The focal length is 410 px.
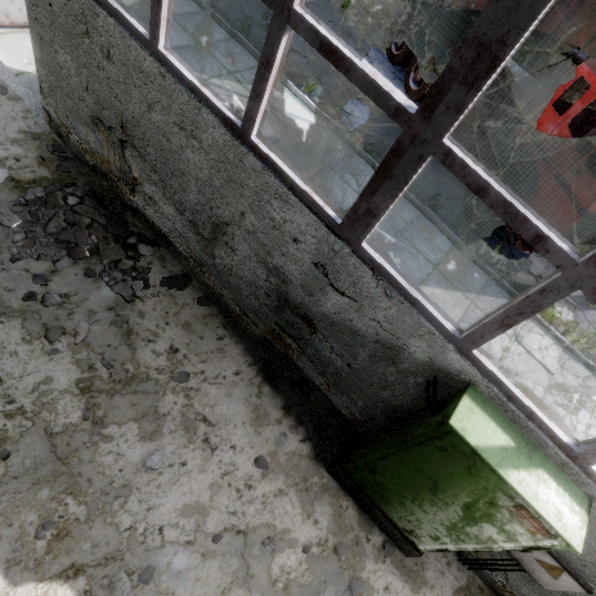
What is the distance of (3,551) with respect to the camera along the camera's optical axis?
402cm

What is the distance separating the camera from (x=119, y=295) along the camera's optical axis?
550cm

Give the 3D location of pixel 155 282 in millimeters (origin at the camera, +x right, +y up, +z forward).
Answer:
(-1922, 232, 5748)

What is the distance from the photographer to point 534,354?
7.65 metres

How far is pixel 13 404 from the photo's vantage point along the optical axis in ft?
15.0

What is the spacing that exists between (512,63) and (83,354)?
18.4 m

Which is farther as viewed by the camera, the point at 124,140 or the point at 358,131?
the point at 358,131

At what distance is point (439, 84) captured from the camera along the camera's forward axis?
2.43 metres

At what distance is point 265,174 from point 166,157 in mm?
1583

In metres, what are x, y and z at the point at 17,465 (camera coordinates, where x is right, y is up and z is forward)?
(-2.73, -1.62, 4.34)

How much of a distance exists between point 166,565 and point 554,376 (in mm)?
7120

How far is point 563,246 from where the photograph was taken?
249 centimetres

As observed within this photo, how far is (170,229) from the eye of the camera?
18.5 feet

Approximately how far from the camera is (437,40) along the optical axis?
1000 cm

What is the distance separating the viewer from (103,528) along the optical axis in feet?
14.2

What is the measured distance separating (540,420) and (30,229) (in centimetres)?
615

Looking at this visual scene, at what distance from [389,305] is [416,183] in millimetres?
6233

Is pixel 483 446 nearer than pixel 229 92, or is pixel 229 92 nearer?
pixel 483 446

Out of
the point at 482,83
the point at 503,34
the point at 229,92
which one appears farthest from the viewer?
the point at 229,92

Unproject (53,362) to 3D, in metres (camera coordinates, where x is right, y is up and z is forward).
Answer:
(-2.73, -0.70, 4.88)

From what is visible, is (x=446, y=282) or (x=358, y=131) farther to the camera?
(x=358, y=131)

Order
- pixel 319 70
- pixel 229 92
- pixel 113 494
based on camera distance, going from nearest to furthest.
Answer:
pixel 113 494 < pixel 229 92 < pixel 319 70

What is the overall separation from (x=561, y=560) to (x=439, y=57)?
10.3m
